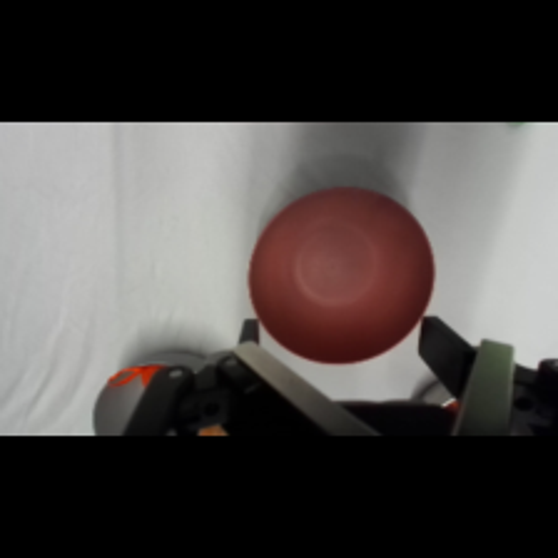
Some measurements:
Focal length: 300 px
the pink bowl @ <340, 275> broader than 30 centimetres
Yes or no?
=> No
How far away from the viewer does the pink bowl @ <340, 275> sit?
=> In this image, the depth of the pink bowl @ <340, 275> is roughly 33.9 centimetres.
